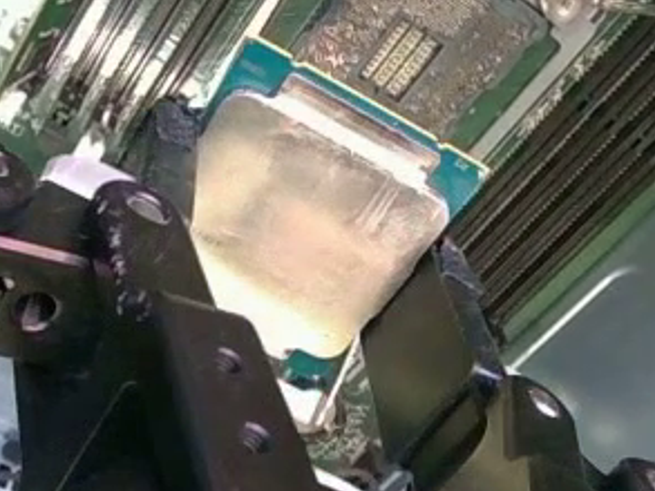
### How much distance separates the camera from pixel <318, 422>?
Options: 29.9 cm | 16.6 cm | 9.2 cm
29.9 cm

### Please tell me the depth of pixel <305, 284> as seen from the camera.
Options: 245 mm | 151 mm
151 mm

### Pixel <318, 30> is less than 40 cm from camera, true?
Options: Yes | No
Yes

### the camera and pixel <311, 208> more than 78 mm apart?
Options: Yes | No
Yes

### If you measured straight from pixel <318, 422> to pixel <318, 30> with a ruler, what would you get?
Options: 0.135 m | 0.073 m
0.135 m

